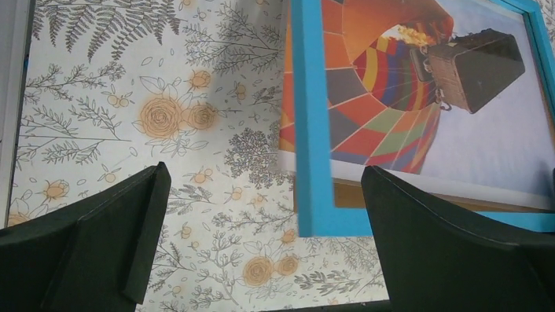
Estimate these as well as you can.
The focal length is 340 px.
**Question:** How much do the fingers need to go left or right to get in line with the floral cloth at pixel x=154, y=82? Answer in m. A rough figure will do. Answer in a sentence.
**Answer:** Measured sideways from the fingers, the position of the floral cloth at pixel x=154, y=82 is 0.11m left.

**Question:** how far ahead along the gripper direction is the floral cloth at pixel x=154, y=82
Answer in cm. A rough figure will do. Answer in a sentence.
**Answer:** The remaining forward travel before the fingers are even with the floral cloth at pixel x=154, y=82 is 17cm.

